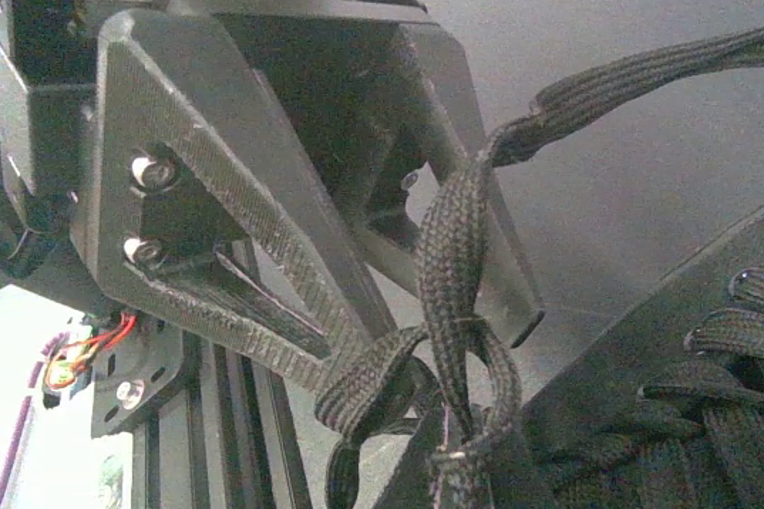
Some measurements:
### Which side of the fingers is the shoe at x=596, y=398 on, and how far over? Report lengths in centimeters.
Right by 3.1 cm

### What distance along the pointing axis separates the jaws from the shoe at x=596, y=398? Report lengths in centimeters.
3.0 cm

